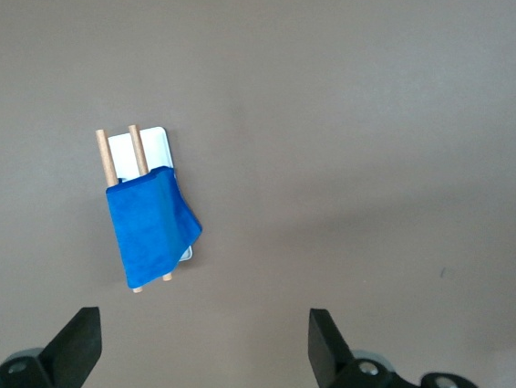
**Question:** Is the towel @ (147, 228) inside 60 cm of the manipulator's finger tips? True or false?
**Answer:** true

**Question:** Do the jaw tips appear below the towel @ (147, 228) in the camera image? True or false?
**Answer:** true

